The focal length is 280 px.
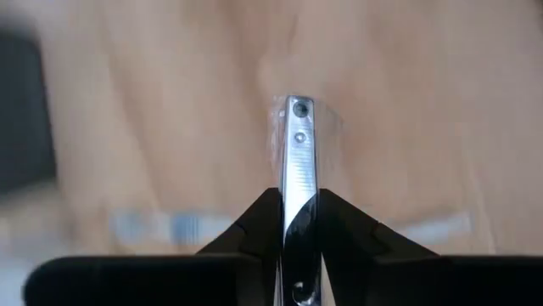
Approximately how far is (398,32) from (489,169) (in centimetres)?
12.1

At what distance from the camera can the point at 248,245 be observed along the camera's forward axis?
64mm

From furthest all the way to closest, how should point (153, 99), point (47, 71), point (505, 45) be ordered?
point (47, 71)
point (153, 99)
point (505, 45)

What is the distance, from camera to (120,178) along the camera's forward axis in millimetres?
283

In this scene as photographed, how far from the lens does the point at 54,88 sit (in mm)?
284

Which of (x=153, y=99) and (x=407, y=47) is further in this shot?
(x=153, y=99)

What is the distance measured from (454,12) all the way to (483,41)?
2.8 centimetres

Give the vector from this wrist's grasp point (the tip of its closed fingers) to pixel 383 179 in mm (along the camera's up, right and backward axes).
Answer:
(0, 78, -110)

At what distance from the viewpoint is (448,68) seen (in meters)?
0.196

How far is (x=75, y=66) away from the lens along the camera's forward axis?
0.273 m

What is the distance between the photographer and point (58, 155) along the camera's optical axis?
298 millimetres

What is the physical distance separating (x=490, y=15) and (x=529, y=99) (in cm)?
6.4

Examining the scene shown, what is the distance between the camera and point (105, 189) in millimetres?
290

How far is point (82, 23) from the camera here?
26.1cm

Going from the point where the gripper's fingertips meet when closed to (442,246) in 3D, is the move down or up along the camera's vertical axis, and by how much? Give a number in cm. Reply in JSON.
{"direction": "down", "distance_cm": 5.4}

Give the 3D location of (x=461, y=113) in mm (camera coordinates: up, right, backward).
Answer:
(31, 137, -199)

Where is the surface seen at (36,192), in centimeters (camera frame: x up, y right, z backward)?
(-4.3, -27.6, -31.6)

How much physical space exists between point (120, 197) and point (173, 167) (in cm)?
7.5

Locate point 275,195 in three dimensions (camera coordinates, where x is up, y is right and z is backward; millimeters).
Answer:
(-14, 1, -99)

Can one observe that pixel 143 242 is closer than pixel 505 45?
No

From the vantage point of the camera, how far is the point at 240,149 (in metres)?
0.245

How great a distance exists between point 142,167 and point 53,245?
0.168 m

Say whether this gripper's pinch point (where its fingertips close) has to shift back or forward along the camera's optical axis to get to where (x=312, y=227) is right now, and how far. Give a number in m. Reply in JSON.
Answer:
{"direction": "back", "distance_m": 0.019}

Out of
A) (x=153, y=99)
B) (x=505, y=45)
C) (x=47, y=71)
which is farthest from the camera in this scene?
(x=47, y=71)

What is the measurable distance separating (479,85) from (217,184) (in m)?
0.222

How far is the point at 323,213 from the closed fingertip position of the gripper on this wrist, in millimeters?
21

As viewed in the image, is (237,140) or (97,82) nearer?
(237,140)
